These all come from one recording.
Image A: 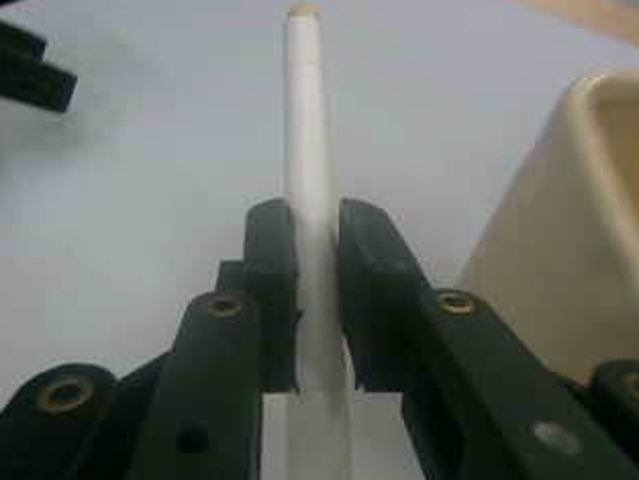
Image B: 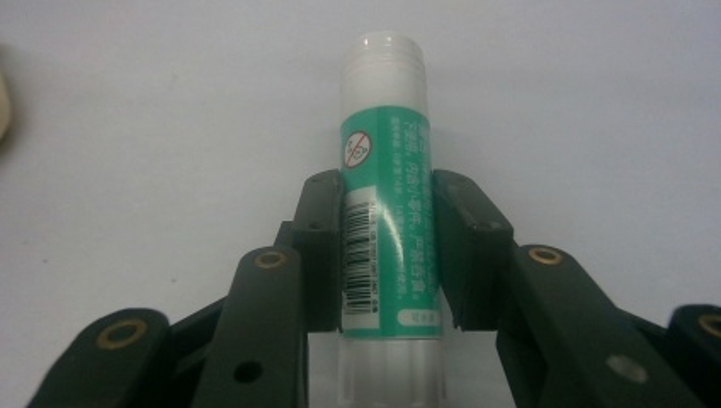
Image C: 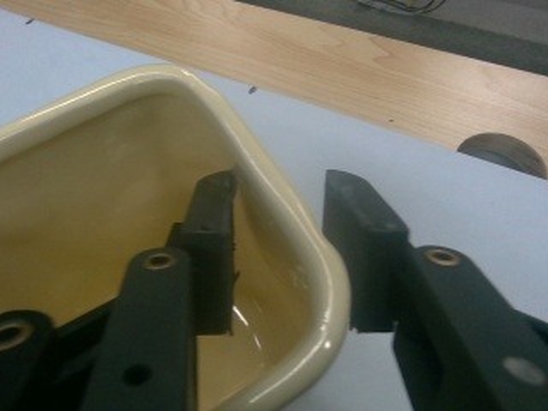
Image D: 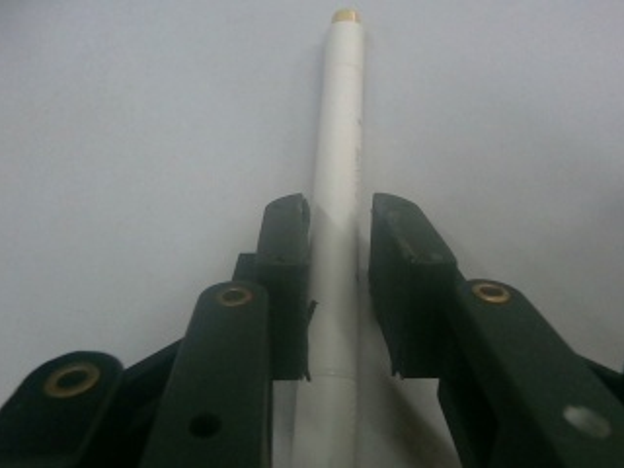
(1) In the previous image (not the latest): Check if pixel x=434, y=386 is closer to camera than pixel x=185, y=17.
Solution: yes
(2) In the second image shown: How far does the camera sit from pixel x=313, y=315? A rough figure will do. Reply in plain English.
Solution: Along the camera's viewing axis, pixel x=313, y=315 is 8 cm out.
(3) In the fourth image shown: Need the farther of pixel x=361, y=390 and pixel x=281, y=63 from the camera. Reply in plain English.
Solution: Between pixel x=361, y=390 and pixel x=281, y=63, the more distant from the lens is pixel x=281, y=63.
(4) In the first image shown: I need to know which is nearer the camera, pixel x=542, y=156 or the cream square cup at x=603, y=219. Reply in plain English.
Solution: Between pixel x=542, y=156 and the cream square cup at x=603, y=219, the one closer to the camera is the cream square cup at x=603, y=219.
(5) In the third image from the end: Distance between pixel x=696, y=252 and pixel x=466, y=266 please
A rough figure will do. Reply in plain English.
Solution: The segment joining pixel x=696, y=252 and pixel x=466, y=266 has a length of 10 cm.
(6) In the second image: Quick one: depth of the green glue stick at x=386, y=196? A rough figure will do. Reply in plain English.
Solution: From the look of it, the green glue stick at x=386, y=196 is 9 cm from the camera.
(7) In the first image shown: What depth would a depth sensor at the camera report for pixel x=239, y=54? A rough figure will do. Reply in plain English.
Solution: The depth at pixel x=239, y=54 is 31 cm.
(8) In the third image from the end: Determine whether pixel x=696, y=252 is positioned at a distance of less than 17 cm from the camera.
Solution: yes
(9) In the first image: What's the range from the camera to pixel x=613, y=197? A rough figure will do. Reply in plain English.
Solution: The image puts pixel x=613, y=197 at a depth of 9 cm.
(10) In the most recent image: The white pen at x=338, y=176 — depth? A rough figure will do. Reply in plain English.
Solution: The range from the camera to the white pen at x=338, y=176 is 10 cm.
